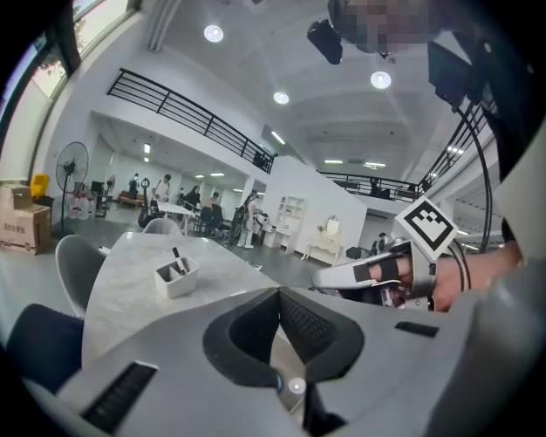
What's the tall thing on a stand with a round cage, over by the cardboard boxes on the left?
It's a standing fan.
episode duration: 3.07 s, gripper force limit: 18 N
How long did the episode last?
The episode lasted 3.07 s.
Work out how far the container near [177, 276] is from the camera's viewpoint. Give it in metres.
0.32
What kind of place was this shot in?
It's a large indoor hall with white walls and a railed upper level.
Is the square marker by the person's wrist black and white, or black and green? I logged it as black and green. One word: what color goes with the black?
White
